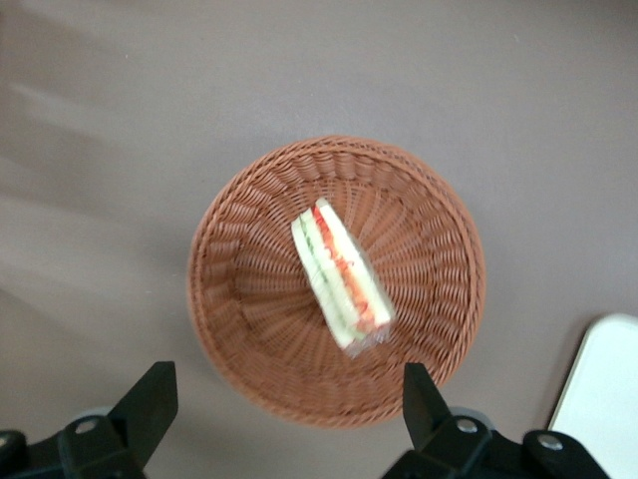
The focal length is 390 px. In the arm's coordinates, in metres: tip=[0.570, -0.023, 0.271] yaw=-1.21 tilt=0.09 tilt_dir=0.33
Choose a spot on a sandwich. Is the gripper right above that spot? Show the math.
Sandwich: at (341, 278)
Going straight down, the gripper lands at: (306, 285)
Error right in the picture ≈ 0.031 m
Error up in the picture ≈ 0.009 m
Picture right, in the arm's axes = (cos(yaw), sin(yaw)) = (cos(-1.21), sin(-1.21)) = (0.353, -0.936)
Picture up, in the arm's axes = (-sin(yaw), cos(yaw)) = (0.936, 0.353)
Move = error right × picture right + error up × picture up = 0.031 × (0.353, -0.936) + 0.009 × (0.936, 0.353) = (0.019, -0.026) m
Target = tip + move = (0.570, -0.023) + (0.019, -0.026) = (0.589, -0.049) m
Distance to move = √(0.019² + (-0.026)²) = 0.032 m
Lined up (within 0.02 m)? 0.032 ≥ 0.02, so no
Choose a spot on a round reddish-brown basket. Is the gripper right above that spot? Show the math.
Round reddish-brown basket: at (240, 300)
Going straight down, the gripper lands at: (306, 285)
Error right in the picture ≈ -0.075 m
Error up in the picture ≈ -0.028 m
Picture right, in the arm's axes = (cos(yaw), sin(yaw)) = (cos(-1.21), sin(-1.21)) = (0.353, -0.936)
Picture up, in the arm's axes = (-sin(yaw), cos(yaw)) = (0.936, 0.353)
Move = error right × picture right + error up × picture up = -0.075 × (0.353, -0.936) + (-0.028) × (0.936, 0.353) = (-0.053, 0.060) m
Target = tip + move = (0.570, -0.023) + (-0.053, 0.060) = (0.517, 0.037) m
Distance to move = √((-0.053)² + 0.060²) = 0.080 m
Lined up (within 0.02 m)? 0.080 ≥ 0.02, so no
